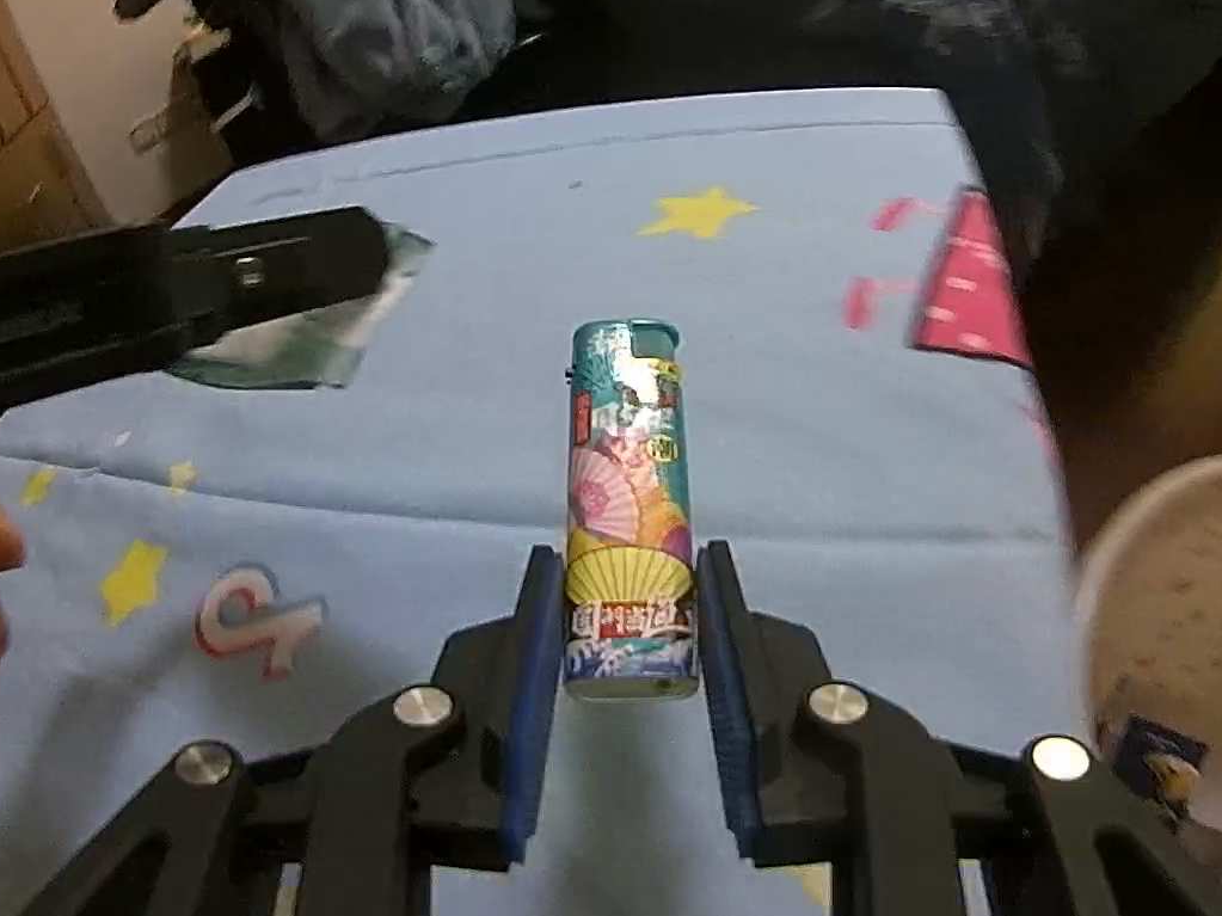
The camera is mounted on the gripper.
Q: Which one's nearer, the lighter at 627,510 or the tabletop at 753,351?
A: the lighter
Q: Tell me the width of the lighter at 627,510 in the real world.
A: around 20 millimeters
